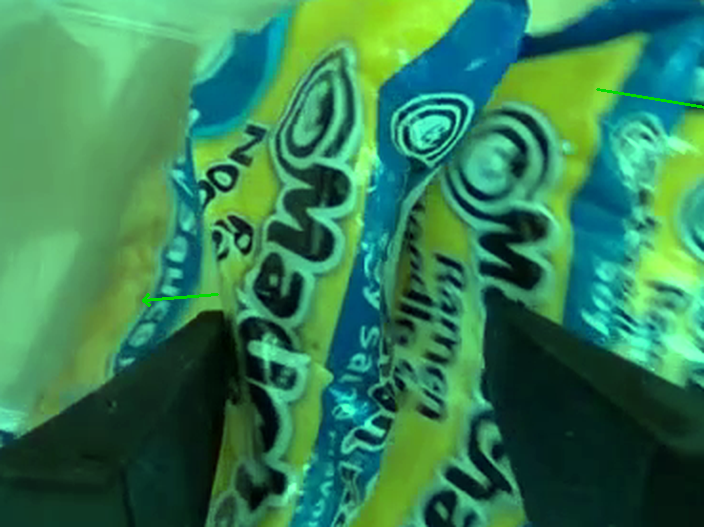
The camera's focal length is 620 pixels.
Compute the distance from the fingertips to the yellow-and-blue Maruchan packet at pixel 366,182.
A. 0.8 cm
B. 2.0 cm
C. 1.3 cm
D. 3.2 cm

D

